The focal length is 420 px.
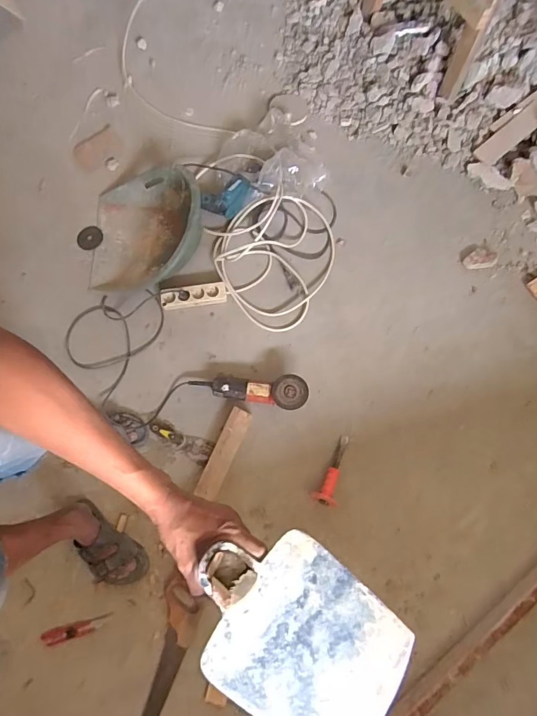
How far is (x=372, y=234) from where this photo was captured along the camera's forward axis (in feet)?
4.71

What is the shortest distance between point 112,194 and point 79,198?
0.14 meters

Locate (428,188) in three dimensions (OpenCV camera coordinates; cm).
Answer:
(55.8, -59.2, 148.1)

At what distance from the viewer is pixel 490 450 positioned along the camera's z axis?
3.926 feet

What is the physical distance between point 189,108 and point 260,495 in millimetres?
1384

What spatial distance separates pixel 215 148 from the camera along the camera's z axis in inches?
61.99

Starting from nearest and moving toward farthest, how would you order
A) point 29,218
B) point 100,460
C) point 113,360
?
point 100,460 < point 113,360 < point 29,218

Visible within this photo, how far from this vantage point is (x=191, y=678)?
1.04 meters

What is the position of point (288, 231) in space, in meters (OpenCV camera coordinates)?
(0.066, -0.422, 1.415)

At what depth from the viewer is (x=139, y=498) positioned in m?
0.46

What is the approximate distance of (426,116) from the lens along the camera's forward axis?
1527 mm

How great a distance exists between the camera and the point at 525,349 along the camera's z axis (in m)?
1.30

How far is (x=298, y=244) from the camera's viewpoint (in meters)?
1.40

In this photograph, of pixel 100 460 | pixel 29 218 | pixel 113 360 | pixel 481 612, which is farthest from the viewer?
pixel 29 218

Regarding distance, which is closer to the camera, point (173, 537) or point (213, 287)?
point (173, 537)

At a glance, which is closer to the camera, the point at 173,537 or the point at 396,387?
the point at 173,537

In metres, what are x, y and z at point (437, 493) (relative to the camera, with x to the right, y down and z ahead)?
(0.461, 0.370, 1.160)

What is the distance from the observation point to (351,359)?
129.6 cm

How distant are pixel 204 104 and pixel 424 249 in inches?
37.34

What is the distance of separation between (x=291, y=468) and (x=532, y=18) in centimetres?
177.7

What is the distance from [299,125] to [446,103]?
52.6 centimetres

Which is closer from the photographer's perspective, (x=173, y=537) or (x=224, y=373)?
(x=173, y=537)

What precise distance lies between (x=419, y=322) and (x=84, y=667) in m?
1.31
